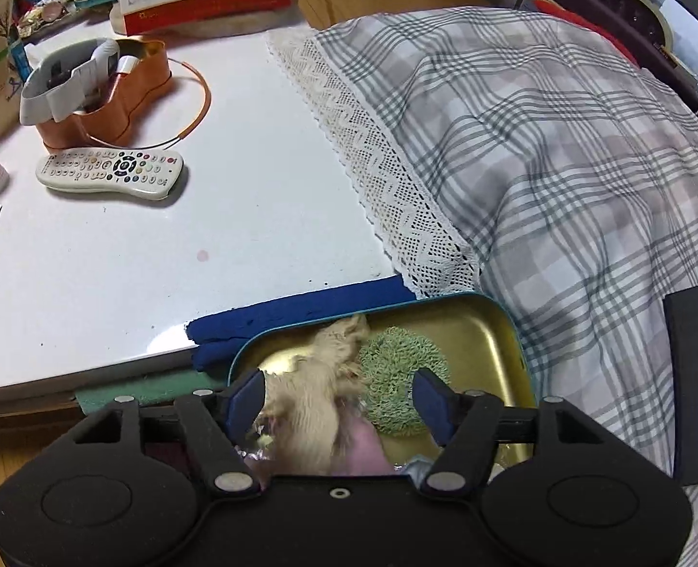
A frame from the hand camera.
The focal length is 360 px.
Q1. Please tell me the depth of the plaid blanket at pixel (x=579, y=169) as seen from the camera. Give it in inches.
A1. 10.1 inches

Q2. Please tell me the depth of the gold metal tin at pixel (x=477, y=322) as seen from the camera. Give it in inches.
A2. 10.3 inches

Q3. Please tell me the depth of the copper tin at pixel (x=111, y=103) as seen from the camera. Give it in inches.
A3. 10.3 inches

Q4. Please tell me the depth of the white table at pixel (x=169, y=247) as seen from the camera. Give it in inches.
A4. 10.6 inches

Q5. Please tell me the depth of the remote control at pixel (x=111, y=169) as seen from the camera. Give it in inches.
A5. 10.4 inches

